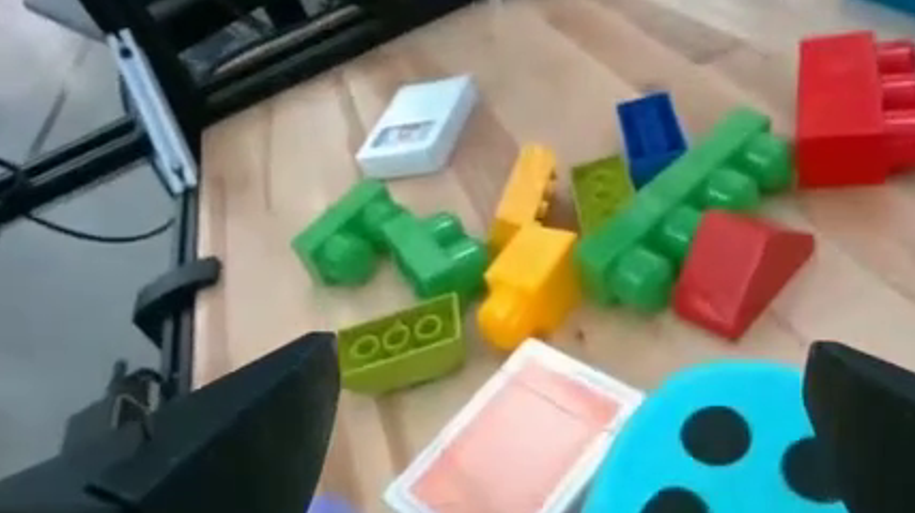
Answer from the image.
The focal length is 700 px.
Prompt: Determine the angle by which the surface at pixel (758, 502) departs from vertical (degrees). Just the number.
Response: 88

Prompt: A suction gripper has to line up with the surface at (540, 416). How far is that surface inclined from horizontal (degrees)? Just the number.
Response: 1

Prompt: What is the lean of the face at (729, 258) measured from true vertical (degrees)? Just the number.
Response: 52

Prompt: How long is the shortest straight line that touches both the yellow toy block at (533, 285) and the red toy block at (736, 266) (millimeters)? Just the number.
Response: 45

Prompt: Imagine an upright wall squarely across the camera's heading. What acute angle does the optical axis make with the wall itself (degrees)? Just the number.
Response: 53

